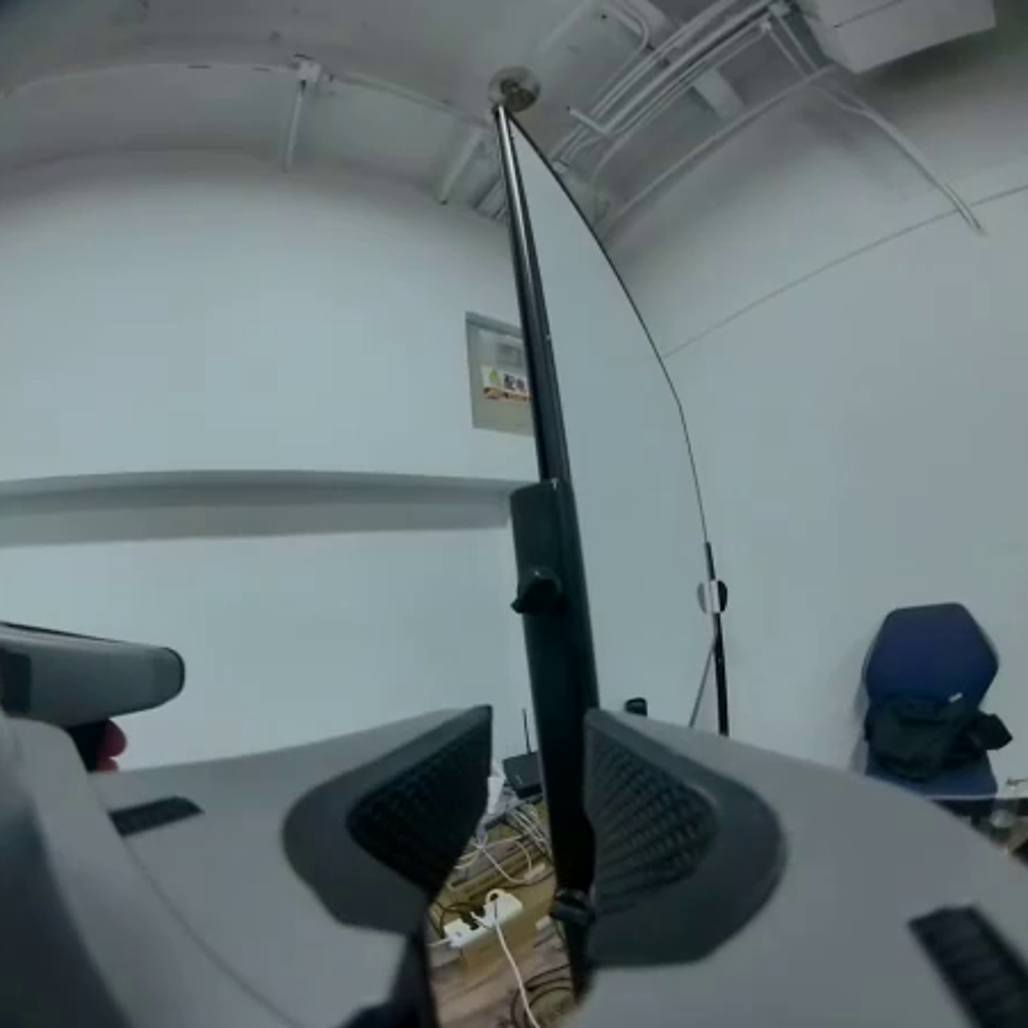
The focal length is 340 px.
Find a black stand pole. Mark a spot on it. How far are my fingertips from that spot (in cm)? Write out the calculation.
Where the fingertips would meet: at (515, 702), depth ≈ 10.7 cm
Black stand pole: at (550, 600), depth ≈ 14.0 cm
Ahead = object depth - fingertip depth = 14.0 - 10.7 = 3.3 cm
Right of the fingertips ≈ 1.3 cm
Down from the fingertips ≈ -2.9 cm
Total distance = √(ahead² + right² + down²) = √(3.3² + 1.3² + (-2.9)²) = 4.6 cm
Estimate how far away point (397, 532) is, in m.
1.145
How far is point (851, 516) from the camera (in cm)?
99.0
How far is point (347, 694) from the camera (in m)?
0.960
